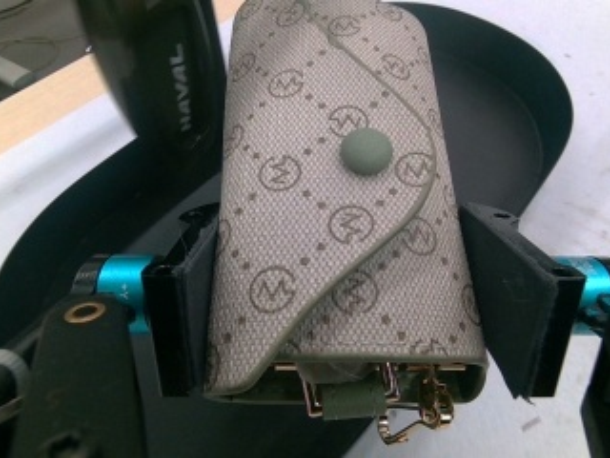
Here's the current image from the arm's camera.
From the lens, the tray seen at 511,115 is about 237 mm away.
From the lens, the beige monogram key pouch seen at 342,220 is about 82 mm away.
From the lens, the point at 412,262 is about 83 mm away.
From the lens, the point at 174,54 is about 134 mm away.
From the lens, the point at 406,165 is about 86 mm away.
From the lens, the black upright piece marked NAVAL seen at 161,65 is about 132 mm away.
